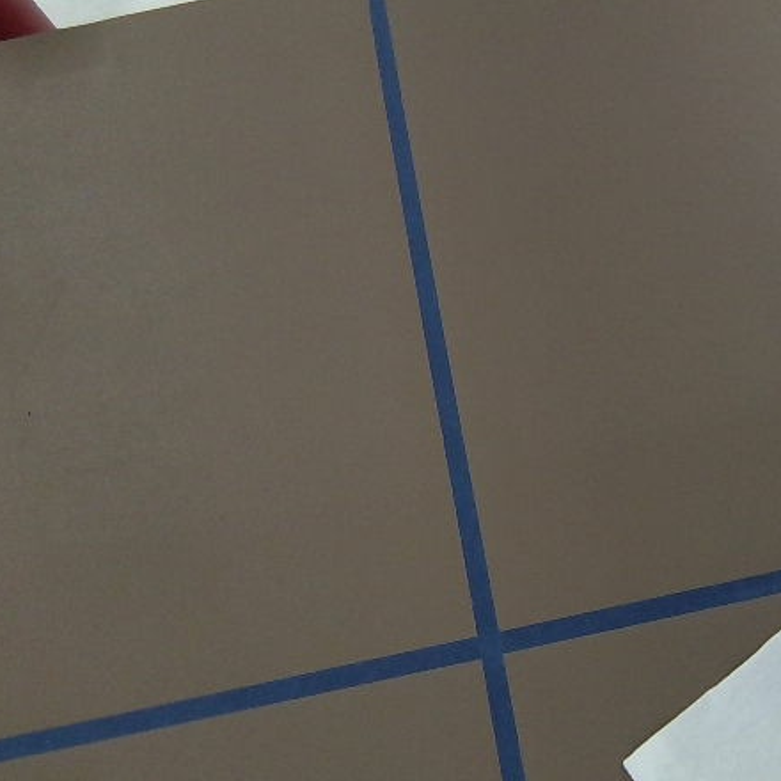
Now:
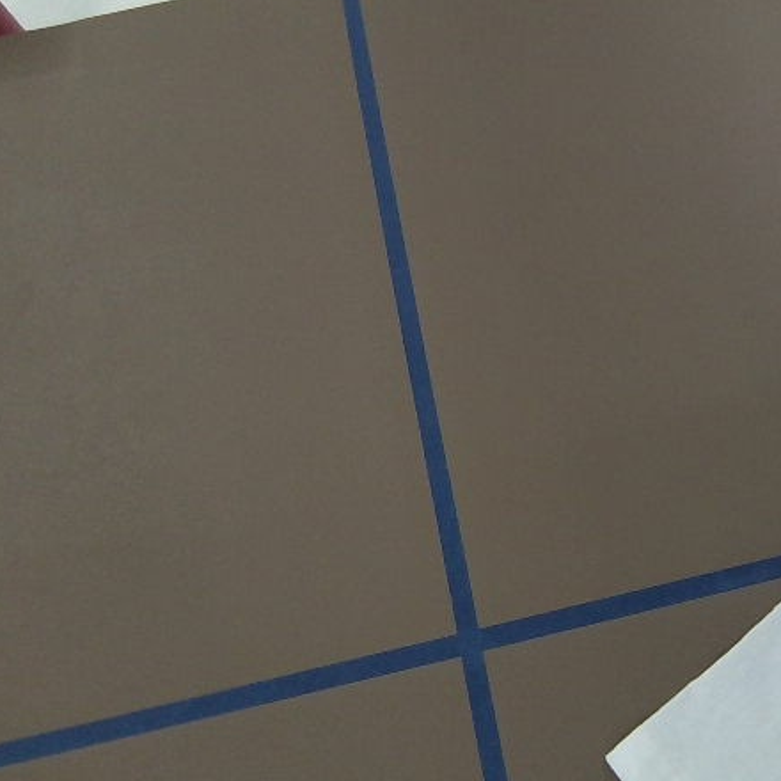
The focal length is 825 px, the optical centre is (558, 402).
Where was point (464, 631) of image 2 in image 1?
[484, 633]
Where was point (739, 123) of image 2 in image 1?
[765, 130]
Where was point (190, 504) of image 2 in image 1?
[216, 504]
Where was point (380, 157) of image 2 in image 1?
[406, 160]
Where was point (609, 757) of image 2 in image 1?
[627, 762]
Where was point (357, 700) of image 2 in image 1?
[378, 700]
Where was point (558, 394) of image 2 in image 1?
[580, 401]
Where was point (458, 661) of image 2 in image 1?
[478, 663]
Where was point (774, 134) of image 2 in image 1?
out of view
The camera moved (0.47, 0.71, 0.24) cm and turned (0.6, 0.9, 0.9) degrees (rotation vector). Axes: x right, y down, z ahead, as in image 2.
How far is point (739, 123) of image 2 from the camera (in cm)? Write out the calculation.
In image 1: (765, 130)
Lens distortion: small
Corrected for the turn = (765, 130) rotated by (-0.6, -0.9, -0.9) degrees = (746, 137)
Disparity in y = 137 - 123 = 14 px
Pixels from centre = 137 - 402 = -265 px
Depth = (focal length * move down - pixels from centre * move ahead) / disparity = (825 * 0.71 - (-265) * 0.24) / 14 = (585.75 - (-63.6)) / 14 = 649.35 / 14 = 46.4 cm
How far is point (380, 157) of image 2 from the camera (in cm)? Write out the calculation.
In image 1: (406, 160)
Lens distortion: small
Corrected for the turn = (406, 160) rotated by (-0.6, -0.9, -0.9) degrees = (389, 171)
Disparity in y = 171 - 157 = 14 px
Pixels from centre = 171 - 402 = -231 px
Depth = (focal length * move down - pixels from centre * move ahead) / disparity = (825 * 0.71 - (-231) * 0.24) / 14 = (585.75 - (-55.44)) / 14 = 641.19 / 14 = 45.8 cm
